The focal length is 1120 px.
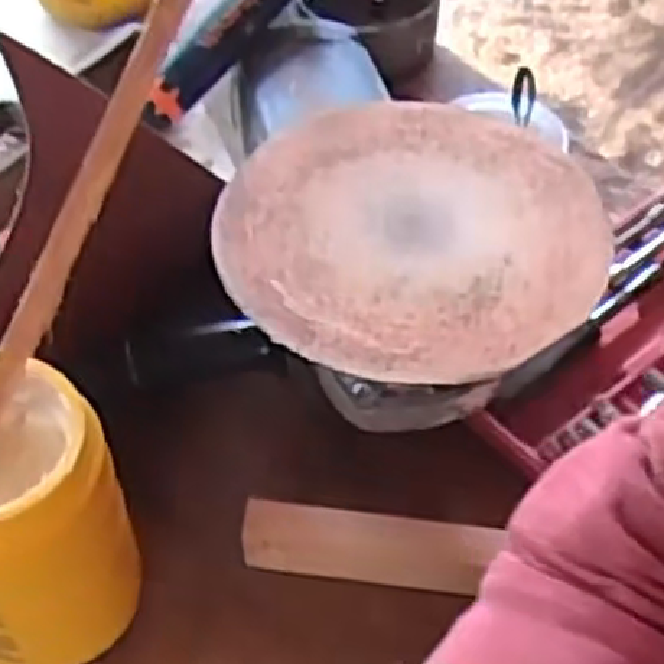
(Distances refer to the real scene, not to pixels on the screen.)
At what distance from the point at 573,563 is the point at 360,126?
260 millimetres

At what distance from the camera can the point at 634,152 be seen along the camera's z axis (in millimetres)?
1914

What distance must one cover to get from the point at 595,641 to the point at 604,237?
0.201 m

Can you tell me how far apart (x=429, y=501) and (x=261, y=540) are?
0.094 meters

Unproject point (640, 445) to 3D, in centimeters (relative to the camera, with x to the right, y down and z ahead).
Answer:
(11.2, 4.1, 40.0)

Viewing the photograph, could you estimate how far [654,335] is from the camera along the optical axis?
65.5cm

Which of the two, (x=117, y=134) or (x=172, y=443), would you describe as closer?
(x=117, y=134)

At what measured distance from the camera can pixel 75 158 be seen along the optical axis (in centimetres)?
49.3

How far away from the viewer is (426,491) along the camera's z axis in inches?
23.10

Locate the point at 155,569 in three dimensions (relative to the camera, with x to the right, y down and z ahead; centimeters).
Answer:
(-9.0, 12.1, 56.1)

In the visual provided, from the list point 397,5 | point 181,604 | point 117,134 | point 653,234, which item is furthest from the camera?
point 397,5

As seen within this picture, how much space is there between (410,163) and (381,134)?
23 mm

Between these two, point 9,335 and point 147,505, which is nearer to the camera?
point 9,335

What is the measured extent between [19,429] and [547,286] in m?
0.235

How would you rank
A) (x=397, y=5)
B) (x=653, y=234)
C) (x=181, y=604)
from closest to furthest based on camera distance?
(x=181, y=604)
(x=653, y=234)
(x=397, y=5)

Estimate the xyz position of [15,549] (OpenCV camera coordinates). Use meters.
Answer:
(-0.128, 0.088, 0.446)

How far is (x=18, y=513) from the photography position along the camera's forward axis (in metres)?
0.438

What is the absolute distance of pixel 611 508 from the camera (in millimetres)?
377

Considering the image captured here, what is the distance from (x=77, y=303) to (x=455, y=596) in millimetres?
245

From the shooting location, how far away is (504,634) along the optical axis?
1.250 ft

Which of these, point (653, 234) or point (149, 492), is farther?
point (653, 234)

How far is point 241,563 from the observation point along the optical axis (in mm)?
572

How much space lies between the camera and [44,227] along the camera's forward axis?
0.501 metres
